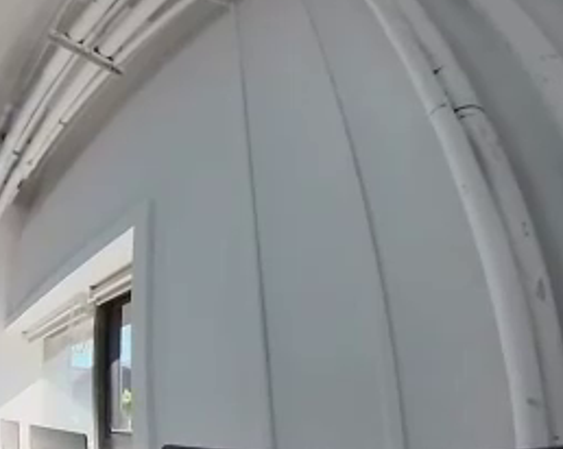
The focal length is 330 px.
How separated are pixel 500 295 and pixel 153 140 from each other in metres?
1.393

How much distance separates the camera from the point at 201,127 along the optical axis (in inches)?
47.94

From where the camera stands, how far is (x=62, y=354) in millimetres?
1959

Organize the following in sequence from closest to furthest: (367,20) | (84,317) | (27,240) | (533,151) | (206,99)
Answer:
(533,151), (367,20), (206,99), (84,317), (27,240)

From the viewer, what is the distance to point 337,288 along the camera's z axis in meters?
0.691

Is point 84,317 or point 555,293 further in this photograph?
point 84,317

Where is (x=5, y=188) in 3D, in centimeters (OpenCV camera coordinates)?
(-215.3, -41.7, 220.2)

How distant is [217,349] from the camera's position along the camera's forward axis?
812 mm

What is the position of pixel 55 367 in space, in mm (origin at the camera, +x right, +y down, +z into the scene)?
(-1710, 984, 1985)

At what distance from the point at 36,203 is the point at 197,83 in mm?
2123

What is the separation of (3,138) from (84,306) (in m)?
1.536

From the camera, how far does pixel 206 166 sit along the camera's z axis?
43.83 inches

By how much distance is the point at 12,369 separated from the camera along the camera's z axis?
206.3 cm

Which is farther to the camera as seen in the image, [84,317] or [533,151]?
[84,317]

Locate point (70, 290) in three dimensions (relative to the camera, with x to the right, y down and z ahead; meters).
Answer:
(-1.218, 0.329, 1.673)

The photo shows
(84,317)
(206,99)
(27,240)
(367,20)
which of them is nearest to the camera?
(367,20)

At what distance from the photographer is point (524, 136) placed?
0.587m

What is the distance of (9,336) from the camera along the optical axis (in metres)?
2.174

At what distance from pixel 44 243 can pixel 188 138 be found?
1.540 metres

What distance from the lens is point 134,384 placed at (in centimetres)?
92.2

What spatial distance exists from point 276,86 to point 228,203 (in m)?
0.406

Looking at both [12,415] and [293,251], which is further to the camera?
[12,415]

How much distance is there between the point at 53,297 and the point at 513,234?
2.190 meters
